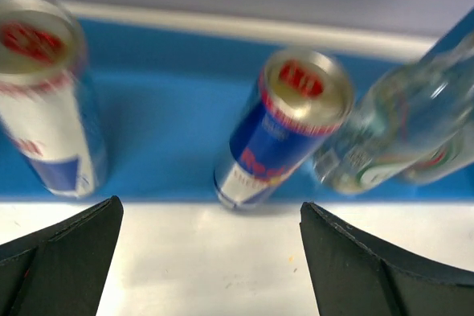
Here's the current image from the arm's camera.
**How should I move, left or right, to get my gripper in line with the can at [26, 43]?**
Left.

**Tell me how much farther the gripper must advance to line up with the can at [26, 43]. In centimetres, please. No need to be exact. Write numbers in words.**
Five centimetres.

